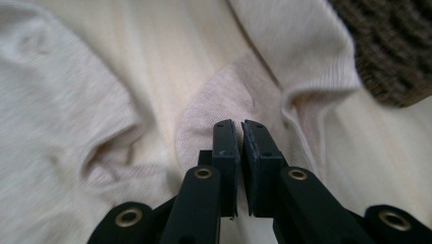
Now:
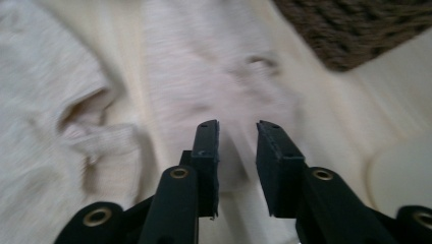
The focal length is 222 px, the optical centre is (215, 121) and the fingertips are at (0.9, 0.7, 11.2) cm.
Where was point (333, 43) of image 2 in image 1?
[392, 77]
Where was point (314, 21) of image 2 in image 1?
[370, 52]
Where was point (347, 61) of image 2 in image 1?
[408, 98]
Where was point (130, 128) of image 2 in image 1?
[162, 172]
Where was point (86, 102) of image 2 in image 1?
[113, 139]
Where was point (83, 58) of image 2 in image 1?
[111, 88]
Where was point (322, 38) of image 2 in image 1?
[378, 70]
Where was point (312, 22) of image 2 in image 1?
[367, 53]
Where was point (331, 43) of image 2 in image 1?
[390, 77]
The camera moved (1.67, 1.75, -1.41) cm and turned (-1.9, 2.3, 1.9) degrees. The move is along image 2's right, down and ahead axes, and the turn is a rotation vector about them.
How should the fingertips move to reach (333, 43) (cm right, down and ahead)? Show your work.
Same point in image 1: (392, 77)
Lens distortion: small
With the camera's turn undone = (392, 77) rotated by (1.9, -2.3, -1.9) degrees = (377, 65)
Disparity in x = 377 - 333 = 44 px
Pixels from centre = 377 - 215 = 162 px
Depth = (focal length * move right - pixels from centre * move ahead) / disparity = (222 * 1.67 - 162 * (-1.41)) / 44 = (370.74 - (-228.42)) / 44 = 599.16 / 44 = 13.6 cm
Right of the camera = (x - centre x) * depth / focal length = (333 - 215) * 13.6 / 222 = 7.2 cm
Down from the camera = (y - centre y) * depth / focal length = (43 - 121) * 13.6 / 222 = -4.8 cm
Offset = (right, down, depth) - fingertips = (7.2, -4.8, 13.6) - (0.9, 0.7, 11.2) = (6.3, -5.5, 2.4) cm
Between the fingers? no
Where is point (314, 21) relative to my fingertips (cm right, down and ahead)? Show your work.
Same point in image 1: (370, 52)
Lens distortion: small
With the camera's turn undone = (370, 52) rotated by (1.9, -2.3, -1.9) degrees = (356, 41)
Disparity in x = 356 - 314 = 42 px
Pixels from centre = 356 - 215 = 141 px
Depth = (focal length * move right - pixels from centre * move ahead) / disparity = (222 * 1.67 - 141 * (-1.41)) / 42 = (370.74 - (-198.81)) / 42 = 569.55 / 42 = 13.6 cm
Right of the camera = (x - centre x) * depth / focal length = (314 - 215) * 13.6 / 222 = 6.1 cm
Down from the camera = (y - centre y) * depth / focal length = (21 - 121) * 13.6 / 222 = -6.1 cm
Offset = (right, down, depth) - fingertips = (6.1, -6.1, 13.6) - (0.9, 0.7, 11.2) = (5.2, -6.8, 2.4) cm
Between the fingers? no
